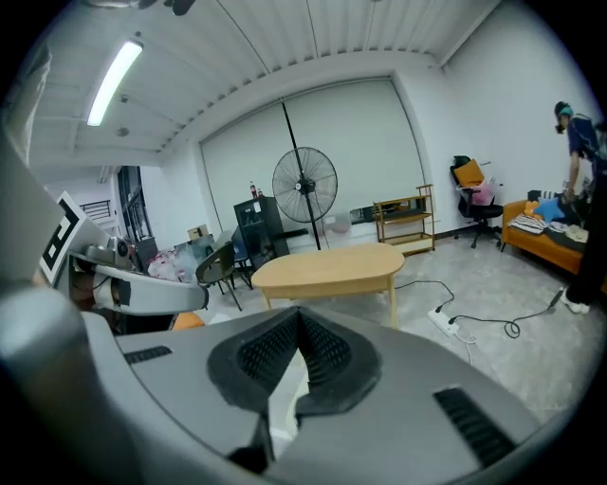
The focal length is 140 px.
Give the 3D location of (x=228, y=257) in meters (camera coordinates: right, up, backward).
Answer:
(-0.767, -0.188, -1.391)

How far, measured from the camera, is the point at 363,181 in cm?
184.8

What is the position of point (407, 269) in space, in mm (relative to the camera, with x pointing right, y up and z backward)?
(1100, -317, -1280)

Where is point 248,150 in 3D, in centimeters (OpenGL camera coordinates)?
(-85.6, 144.7, -203.0)

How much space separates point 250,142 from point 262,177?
2.085 ft

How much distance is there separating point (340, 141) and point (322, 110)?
56.2 cm

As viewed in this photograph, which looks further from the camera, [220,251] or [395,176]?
[395,176]

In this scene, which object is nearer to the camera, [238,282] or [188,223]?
[238,282]

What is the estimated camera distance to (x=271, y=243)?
1.59m

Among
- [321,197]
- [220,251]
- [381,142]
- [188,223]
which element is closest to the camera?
[220,251]

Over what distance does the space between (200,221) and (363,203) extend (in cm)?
279.9

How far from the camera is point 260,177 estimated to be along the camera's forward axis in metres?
2.12

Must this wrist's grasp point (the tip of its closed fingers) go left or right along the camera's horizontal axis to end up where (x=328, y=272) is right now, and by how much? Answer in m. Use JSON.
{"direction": "right", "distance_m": 0.160}

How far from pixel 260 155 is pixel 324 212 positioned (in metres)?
1.48

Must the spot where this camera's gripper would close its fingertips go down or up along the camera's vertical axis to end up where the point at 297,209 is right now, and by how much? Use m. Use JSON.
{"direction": "up", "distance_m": 0.379}

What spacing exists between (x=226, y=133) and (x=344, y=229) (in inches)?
101.40

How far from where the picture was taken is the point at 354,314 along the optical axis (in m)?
0.98

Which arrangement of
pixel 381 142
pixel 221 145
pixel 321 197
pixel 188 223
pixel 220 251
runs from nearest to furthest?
pixel 220 251
pixel 321 197
pixel 381 142
pixel 221 145
pixel 188 223

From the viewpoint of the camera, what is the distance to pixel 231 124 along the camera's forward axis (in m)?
1.92

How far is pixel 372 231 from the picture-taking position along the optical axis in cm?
183.6

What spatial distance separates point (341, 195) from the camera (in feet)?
6.49

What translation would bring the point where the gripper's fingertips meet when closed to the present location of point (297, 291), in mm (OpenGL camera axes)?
(-19, -254, -706)

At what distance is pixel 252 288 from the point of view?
176.3 centimetres

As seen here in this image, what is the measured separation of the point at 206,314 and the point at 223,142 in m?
2.69

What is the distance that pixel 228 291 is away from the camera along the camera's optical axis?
6.014ft

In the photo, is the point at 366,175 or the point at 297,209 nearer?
the point at 297,209

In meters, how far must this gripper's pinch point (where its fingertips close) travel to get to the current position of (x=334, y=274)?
0.69
